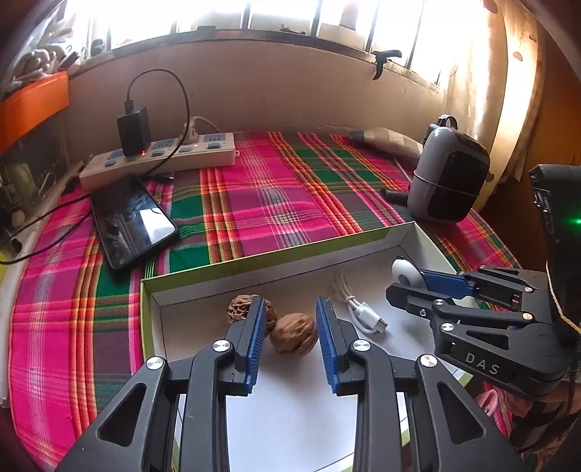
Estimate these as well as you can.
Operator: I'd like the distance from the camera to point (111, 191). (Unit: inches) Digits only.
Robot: 8.3
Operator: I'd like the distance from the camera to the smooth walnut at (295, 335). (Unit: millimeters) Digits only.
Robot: 120
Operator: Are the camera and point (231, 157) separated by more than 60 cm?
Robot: no
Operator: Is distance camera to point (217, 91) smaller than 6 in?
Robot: no
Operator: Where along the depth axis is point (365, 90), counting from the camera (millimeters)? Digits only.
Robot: 412
